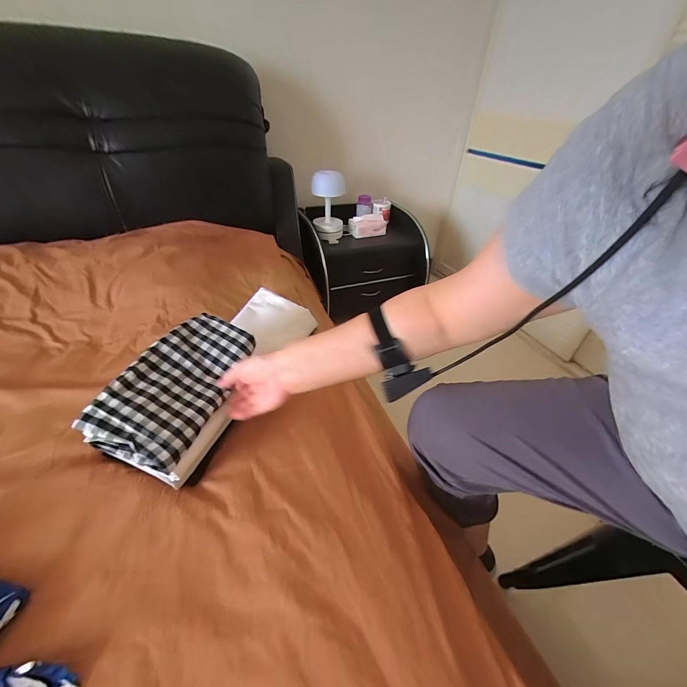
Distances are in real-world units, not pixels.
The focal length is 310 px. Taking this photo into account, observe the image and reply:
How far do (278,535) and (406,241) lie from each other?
50.55 inches

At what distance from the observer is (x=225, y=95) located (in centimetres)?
92.9

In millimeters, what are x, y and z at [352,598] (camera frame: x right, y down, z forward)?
(11, 297, 361)

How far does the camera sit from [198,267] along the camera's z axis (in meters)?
0.802

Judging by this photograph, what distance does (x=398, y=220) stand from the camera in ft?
4.836

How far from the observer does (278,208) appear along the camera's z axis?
3.995 ft

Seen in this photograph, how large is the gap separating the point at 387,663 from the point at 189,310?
0.724 m

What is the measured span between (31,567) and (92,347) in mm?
468

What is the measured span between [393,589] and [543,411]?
0.319 metres

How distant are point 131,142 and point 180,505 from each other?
1.007 meters

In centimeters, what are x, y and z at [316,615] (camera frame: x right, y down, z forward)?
(-3.0, 30.1, 34.3)

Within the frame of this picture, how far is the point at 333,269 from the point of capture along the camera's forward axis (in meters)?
1.332

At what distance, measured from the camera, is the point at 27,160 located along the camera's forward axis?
2.485 feet

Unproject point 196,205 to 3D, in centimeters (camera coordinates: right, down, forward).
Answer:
(-48.9, -45.8, 102.8)

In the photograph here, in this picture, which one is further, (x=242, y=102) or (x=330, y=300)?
(x=330, y=300)

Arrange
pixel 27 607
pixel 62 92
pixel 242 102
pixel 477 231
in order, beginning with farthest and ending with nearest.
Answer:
1. pixel 477 231
2. pixel 242 102
3. pixel 62 92
4. pixel 27 607

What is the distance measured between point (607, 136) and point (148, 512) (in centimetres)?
60.0

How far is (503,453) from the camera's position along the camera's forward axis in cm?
44.2

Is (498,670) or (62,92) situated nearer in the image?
(498,670)

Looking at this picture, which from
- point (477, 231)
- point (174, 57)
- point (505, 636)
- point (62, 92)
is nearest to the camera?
point (505, 636)

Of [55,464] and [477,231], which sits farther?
[477,231]

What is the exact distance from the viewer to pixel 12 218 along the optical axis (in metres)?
0.857

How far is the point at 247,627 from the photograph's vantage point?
33.4cm
